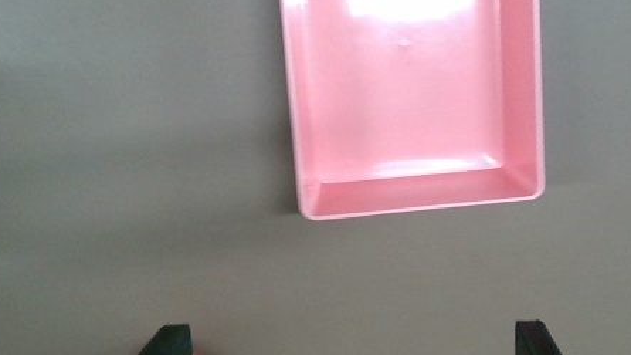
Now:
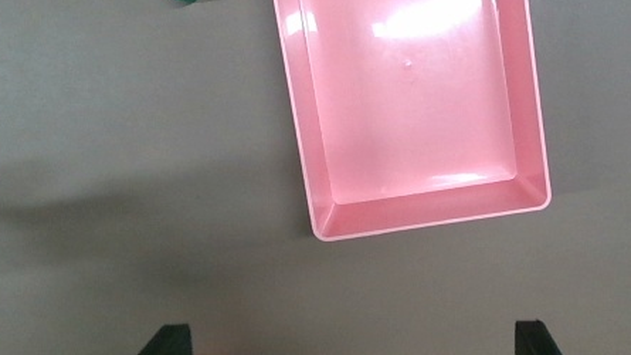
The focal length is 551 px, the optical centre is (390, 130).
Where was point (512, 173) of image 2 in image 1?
[500, 162]
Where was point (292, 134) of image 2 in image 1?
[280, 107]
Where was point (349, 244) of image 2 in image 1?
[331, 225]
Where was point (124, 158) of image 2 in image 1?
[94, 121]
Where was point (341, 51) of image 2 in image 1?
[337, 25]
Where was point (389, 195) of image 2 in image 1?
[375, 176]
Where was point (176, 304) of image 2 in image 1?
[143, 279]
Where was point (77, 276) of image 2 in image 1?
[34, 245]
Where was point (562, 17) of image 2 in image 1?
[560, 10]
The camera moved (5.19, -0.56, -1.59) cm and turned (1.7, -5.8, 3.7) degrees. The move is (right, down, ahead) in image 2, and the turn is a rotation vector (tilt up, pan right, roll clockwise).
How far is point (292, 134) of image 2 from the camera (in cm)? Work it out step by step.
Match in image 1: (280, 107)
Lens distortion: small
Without the rotation = (280, 107) rotated by (-1.7, 5.8, -3.7) degrees = (336, 129)
Disparity in x = 336 − 292 = 44 px
Pixels from centre = 336 − 390 = -54 px
Depth = (focal length × move right − pixels from centre × move ahead) / disparity = (551 × 5.19 − (-54) × (-1.59)) / 44 = (2859.69 − 85.86) / 44 = 2773.83 / 44 = 63.0 cm
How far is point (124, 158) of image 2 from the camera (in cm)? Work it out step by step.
Match in image 1: (94, 121)
Lens distortion: small
Without the rotation = (94, 121) rotated by (-1.7, 5.8, -3.7) degrees = (163, 154)
Disparity in x = 163 − 124 = 39 px
Pixels from centre = 163 − 390 = -227 px
Depth = (focal length × move right − pixels from centre × move ahead) / disparity = (551 × 5.19 − (-227) × (-1.59)) / 39 = (2859.69 − 360.93) / 39 = 2498.76 / 39 = 64.1 cm
